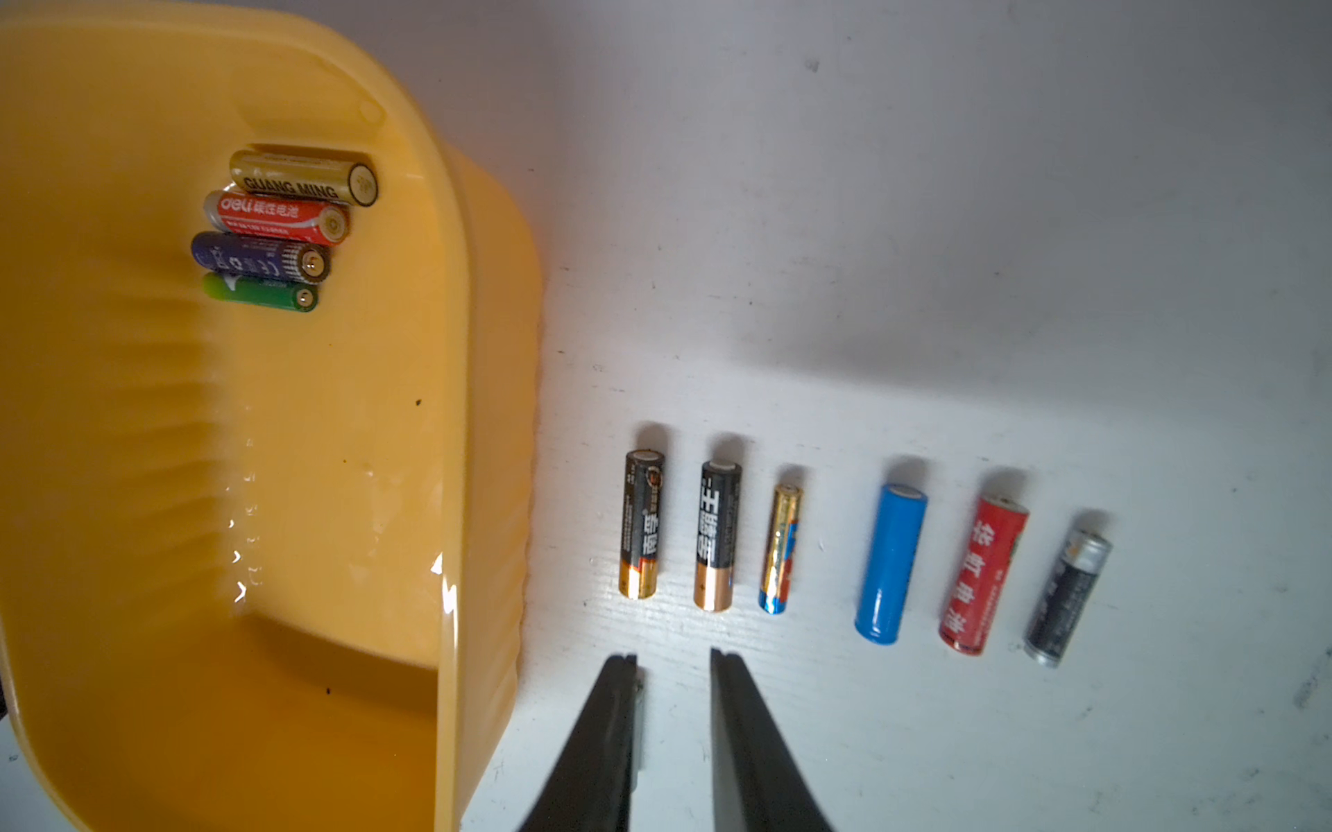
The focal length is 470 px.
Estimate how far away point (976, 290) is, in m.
0.14
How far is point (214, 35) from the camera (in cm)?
10.8
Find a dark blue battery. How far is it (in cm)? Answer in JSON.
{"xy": [899, 521], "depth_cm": 14.7}
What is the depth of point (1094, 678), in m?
0.16
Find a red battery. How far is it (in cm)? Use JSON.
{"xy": [1001, 518], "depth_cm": 14.1}
